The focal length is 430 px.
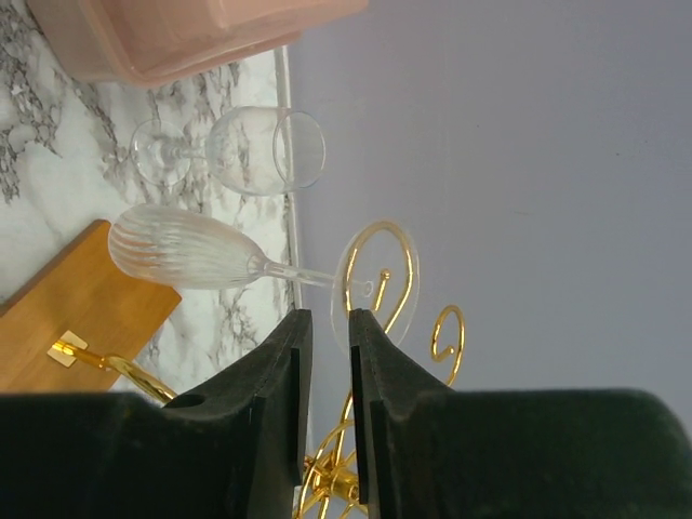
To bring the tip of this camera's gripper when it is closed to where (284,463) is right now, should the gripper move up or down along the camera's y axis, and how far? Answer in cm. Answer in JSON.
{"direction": "down", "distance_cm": 2.6}

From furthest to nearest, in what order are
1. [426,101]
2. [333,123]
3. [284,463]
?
[333,123], [426,101], [284,463]

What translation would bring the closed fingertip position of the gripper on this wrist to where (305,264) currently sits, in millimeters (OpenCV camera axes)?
(-61, -16, 509)

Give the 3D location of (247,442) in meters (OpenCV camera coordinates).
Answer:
(-0.015, 0.027, 0.063)

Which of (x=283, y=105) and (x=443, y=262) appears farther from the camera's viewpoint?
(x=283, y=105)

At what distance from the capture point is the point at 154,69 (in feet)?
0.973

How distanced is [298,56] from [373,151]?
0.174 meters

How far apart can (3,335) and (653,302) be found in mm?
571

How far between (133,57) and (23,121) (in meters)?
0.133

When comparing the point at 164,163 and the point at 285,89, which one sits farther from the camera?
the point at 285,89

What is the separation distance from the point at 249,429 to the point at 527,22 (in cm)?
46.6

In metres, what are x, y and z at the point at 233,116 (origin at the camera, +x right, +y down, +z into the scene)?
(-0.098, -0.123, 0.356)

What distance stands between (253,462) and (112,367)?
0.899ft

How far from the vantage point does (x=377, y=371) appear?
0.289 ft

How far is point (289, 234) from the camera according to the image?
2.069 ft

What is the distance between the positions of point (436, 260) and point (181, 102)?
345 millimetres

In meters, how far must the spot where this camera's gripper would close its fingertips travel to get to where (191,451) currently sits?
0.102

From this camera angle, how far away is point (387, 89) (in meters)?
0.509

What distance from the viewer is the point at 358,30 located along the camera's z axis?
512mm

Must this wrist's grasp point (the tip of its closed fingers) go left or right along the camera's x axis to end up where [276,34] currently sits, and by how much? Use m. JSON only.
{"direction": "left", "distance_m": 0.045}

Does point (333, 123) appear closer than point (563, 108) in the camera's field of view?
No

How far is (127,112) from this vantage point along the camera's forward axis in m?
0.415

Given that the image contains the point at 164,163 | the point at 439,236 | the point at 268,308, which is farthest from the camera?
the point at 268,308

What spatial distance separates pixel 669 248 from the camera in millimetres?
385

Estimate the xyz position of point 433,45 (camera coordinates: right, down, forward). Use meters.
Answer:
(0.092, -0.237, 0.463)

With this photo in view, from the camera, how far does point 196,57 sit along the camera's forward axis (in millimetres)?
280

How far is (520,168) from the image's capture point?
0.443 meters
